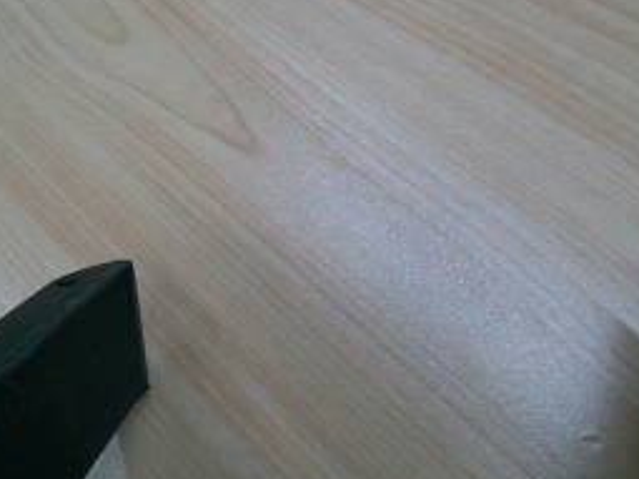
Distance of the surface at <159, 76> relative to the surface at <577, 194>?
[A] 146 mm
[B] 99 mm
[B] 99 mm
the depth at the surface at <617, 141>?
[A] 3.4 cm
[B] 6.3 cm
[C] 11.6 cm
[C] 11.6 cm
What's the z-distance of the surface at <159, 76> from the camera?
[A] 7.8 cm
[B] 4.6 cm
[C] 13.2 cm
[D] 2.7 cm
[C] 13.2 cm
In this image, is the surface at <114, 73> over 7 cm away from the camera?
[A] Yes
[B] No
[A] Yes
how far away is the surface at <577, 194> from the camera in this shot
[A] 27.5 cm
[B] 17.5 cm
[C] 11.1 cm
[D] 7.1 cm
[C] 11.1 cm
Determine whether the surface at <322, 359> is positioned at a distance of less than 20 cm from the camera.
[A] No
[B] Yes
[B] Yes
